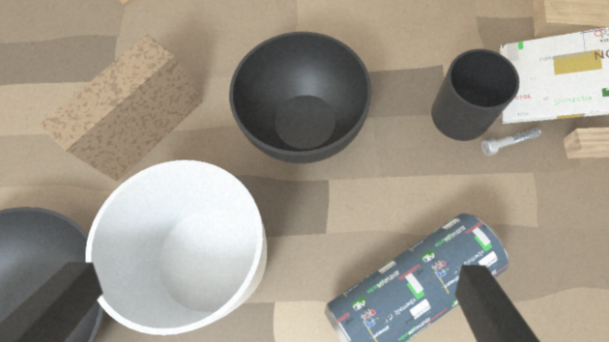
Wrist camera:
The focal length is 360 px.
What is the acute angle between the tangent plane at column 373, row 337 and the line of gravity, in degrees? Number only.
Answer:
70
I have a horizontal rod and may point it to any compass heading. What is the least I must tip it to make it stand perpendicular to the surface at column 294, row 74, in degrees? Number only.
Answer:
41
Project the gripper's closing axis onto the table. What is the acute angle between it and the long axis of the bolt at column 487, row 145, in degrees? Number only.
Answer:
18
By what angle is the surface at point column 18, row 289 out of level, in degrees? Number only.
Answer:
0
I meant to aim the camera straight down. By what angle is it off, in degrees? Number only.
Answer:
22
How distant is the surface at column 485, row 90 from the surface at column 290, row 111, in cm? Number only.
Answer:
18.1
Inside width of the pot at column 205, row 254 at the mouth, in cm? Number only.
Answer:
10.6
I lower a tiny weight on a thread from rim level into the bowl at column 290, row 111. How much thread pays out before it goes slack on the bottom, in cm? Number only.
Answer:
5.0
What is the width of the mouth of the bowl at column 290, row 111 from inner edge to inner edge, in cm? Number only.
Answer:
10.8
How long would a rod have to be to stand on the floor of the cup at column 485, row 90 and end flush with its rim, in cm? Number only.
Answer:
5.0
